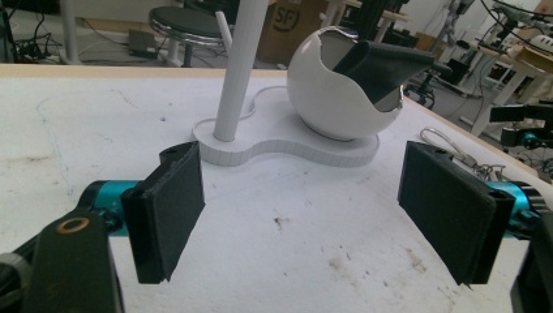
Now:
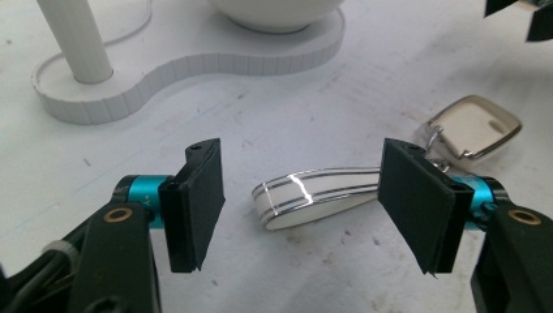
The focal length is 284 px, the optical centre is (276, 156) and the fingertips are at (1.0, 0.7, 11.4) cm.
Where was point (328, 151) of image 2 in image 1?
[359, 221]
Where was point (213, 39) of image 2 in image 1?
[293, 133]
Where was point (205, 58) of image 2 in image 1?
[288, 143]
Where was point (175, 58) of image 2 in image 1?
[271, 138]
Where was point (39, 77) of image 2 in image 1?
[195, 129]
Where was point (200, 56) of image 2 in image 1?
[285, 141]
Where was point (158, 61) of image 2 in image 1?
[260, 138]
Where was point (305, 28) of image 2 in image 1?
[352, 140]
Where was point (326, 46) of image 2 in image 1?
[365, 155]
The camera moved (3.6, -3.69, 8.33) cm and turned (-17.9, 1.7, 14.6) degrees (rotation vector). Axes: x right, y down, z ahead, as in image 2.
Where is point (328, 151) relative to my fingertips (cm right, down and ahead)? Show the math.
Match in image 1: (359, 221)
Lens distortion: small
Corrected for the turn = (359, 221) rotated by (17.9, -1.7, -14.6) degrees = (351, 110)
Shift in y = 110 - 151 = -41 px
Pixels from centre = 110 - 156 = -46 px
Depth = (focal length × move down - pixels from centre × move ahead) / shift = (284 × (-3.69) - (-46) × 8.33) / (-41) = (-1047.96 - (-383.18)) / (-41) = -664.78 / (-41) = 16.2 cm
Right of the camera = (x - centre x) × depth / focal length = (328 - 276) × 16.2 / 284 = 3.0 cm
Down from the camera = (y - centre y) × depth / focal length = (151 - 156) × 16.2 / 284 = -0.3 cm
From the fingertips = (right, down, depth) - fingertips = (3.0, -0.3, 16.2) - (1.0, 0.7, 11.4) = (2.0, -1.0, 4.8) cm
Between the fingers? no
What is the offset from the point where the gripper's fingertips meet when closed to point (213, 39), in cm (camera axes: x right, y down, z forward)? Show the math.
Match in image 1: (293, 133)
Lens distortion: small
Corrected for the turn = (293, 133) rotated by (17.9, -1.7, -14.6) degrees = (267, 36)
Shift in x = 267 - 213 = 54 px
Pixels from centre = 267 - 276 = -9 px
Depth = (focal length × move right - pixels from centre × move ahead) / shift = (284 × 3.6 - (-9) × 8.33) / 54 = (1022.4 - (-74.97)) / 54 = 1097.37 / 54 = 20.3 cm
Right of the camera = (x - centre x) × depth / focal length = (213 - 276) × 20.3 / 284 = -4.5 cm
Down from the camera = (y - centre y) × depth / focal length = (39 - 156) × 20.3 / 284 = -8.4 cm
From the fingertips = (right, down, depth) - fingertips = (-4.5, -8.4, 20.3) - (1.0, 0.7, 11.4) = (-5.5, -9.1, 8.9) cm
Between the fingers? no
